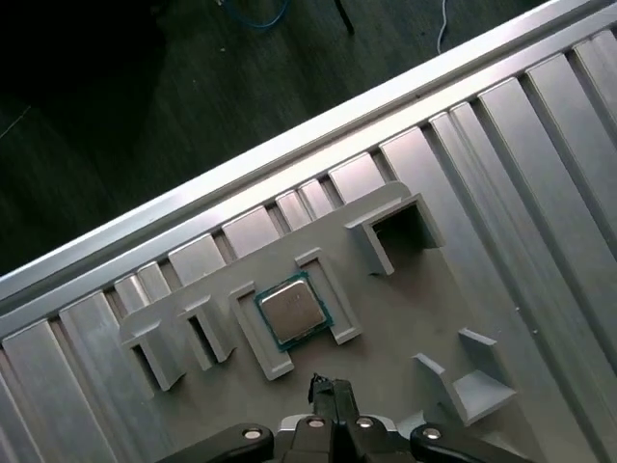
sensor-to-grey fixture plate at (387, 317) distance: 24.6cm.
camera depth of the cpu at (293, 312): 23.0cm.
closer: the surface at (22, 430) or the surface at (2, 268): The surface at (22, 430).
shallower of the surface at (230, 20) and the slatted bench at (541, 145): The slatted bench at (541, 145).
